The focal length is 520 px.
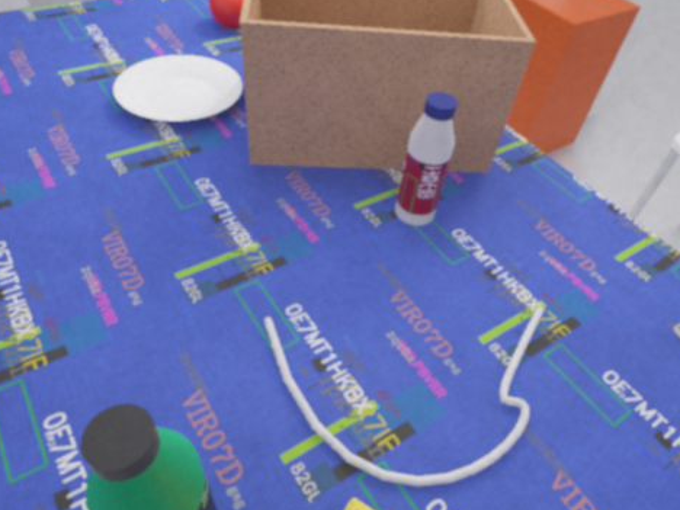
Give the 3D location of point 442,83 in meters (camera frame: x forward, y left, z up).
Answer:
(0.565, -0.112, 0.186)

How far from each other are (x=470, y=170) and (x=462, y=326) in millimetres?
244

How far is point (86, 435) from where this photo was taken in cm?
22.3

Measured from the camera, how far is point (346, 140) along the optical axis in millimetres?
615

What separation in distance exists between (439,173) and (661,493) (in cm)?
34.0

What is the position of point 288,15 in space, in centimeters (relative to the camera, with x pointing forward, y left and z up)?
(69.7, 6.8, 31.7)

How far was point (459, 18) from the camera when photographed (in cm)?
70.8

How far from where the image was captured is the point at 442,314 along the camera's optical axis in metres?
0.50

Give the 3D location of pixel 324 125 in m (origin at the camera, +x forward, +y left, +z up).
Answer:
(0.599, 0.017, 0.148)

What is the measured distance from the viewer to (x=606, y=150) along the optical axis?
209.3 cm

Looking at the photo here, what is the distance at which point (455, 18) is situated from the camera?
70.8 centimetres

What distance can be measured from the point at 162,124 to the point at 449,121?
379 mm

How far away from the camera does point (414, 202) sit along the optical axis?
56.1 centimetres

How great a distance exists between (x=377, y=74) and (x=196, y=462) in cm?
43.1

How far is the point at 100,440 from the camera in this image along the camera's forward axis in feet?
0.73

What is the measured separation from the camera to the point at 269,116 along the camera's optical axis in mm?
588
